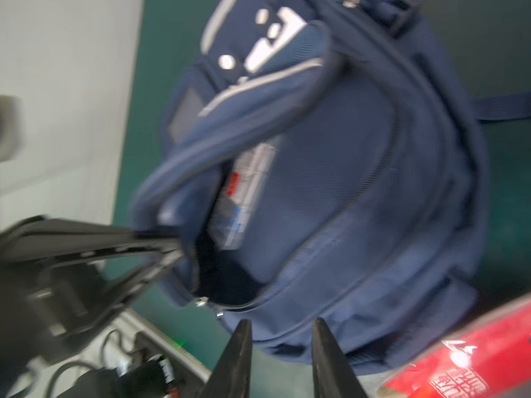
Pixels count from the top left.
lateral correction for the backpack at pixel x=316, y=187: right
Euclidean distance to the navy webbing strap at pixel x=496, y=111 from fingertips: 28 cm
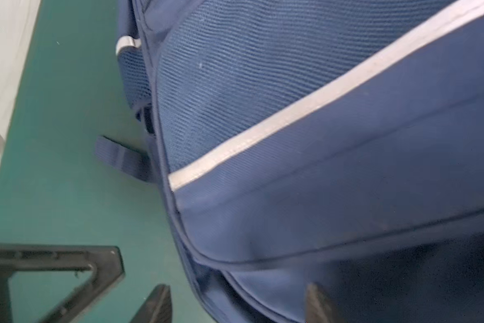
lateral correction for the navy webbing strap: left
Euclidean distance to the backpack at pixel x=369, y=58 from fingertips: 11 cm
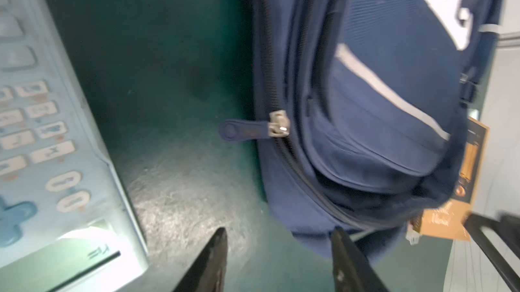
lateral correction for the calculator: left
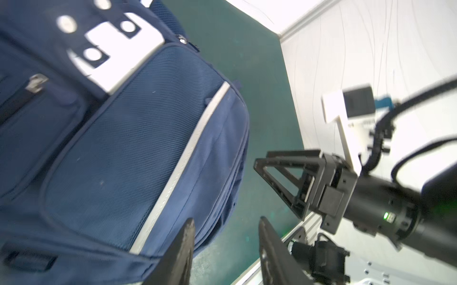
lateral correction for the navy backpack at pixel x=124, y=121: left
